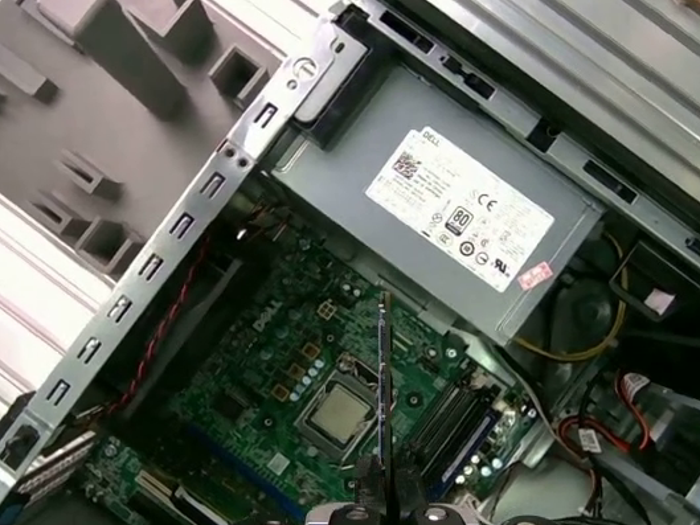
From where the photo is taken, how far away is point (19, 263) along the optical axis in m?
0.39

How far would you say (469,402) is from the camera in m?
0.37

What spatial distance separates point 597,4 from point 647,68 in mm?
63

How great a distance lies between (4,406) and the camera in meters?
0.39

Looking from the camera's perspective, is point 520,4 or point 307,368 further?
point 520,4

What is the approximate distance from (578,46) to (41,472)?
46.8cm

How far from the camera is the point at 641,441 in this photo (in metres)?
0.30

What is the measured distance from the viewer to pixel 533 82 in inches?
8.93

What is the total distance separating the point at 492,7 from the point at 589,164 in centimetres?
23.2

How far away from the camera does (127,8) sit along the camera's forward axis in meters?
0.40

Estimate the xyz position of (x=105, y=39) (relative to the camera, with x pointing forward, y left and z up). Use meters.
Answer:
(0.279, 0.130, 0.119)

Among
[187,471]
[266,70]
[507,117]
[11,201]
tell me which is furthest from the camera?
[11,201]

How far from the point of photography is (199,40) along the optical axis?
393 millimetres

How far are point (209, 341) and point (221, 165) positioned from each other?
0.389ft

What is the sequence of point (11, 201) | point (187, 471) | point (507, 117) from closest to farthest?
point (507, 117) < point (187, 471) < point (11, 201)

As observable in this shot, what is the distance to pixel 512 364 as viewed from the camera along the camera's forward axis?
374 mm

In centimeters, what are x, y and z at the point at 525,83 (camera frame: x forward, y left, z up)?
(22.7, -7.6, 7.7)

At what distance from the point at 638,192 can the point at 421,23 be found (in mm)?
121

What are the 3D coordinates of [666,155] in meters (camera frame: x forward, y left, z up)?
(0.401, -0.245, 0.083)

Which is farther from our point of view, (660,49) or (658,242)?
(660,49)

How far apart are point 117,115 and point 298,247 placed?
170mm

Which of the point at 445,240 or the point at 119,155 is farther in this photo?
the point at 119,155

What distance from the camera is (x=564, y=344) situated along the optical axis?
385mm
